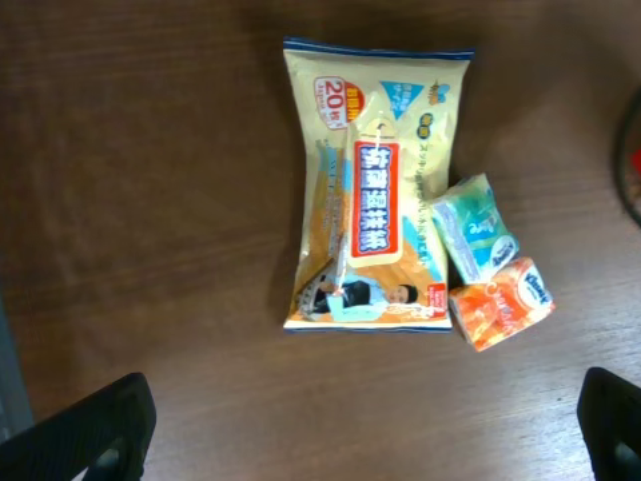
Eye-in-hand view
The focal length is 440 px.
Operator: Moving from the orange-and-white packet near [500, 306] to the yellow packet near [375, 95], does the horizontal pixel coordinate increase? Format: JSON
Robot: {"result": "no"}
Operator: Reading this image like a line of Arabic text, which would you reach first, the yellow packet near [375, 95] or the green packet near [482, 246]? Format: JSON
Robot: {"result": "the green packet"}
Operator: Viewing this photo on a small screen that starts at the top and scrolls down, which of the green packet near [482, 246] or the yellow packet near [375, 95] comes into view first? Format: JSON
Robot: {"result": "the yellow packet"}
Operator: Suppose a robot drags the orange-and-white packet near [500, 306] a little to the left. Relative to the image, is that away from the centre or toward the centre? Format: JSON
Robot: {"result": "toward the centre"}
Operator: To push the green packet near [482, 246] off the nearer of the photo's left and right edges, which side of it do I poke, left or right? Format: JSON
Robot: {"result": "left"}
